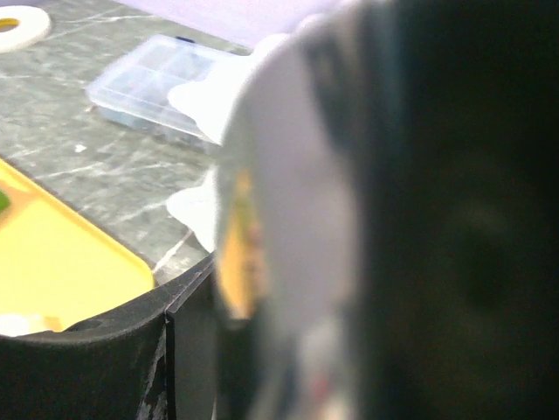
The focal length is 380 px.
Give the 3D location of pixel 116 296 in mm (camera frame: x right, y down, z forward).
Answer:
(-137, 73, 334)

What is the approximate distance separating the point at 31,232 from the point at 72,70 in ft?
0.888

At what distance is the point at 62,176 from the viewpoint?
16.63 inches

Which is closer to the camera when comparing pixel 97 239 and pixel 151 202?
pixel 97 239

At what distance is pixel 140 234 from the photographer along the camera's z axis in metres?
0.375

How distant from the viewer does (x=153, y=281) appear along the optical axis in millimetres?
336

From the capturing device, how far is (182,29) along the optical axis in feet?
1.973

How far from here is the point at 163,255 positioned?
35.9cm

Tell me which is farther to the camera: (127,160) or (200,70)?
(200,70)

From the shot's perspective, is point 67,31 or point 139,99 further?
point 67,31

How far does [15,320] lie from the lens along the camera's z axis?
1.036ft

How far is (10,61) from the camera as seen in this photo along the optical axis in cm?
55.4

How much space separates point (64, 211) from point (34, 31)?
1.185 ft

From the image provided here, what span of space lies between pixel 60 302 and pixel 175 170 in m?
0.165

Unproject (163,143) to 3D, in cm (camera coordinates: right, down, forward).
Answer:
(-13.1, -7.6, 44.7)

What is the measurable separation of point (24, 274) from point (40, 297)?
0.104ft

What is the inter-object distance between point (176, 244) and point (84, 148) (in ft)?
0.590

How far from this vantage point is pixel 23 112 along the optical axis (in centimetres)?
48.9

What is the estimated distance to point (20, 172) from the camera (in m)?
0.428

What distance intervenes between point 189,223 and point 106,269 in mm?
80

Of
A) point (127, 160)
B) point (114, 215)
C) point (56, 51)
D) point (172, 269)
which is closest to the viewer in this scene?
point (172, 269)

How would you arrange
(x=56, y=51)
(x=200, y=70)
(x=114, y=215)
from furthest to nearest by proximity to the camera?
(x=56, y=51) → (x=200, y=70) → (x=114, y=215)

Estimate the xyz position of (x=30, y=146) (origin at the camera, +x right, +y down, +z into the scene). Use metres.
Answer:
(-0.279, -0.071, 0.451)
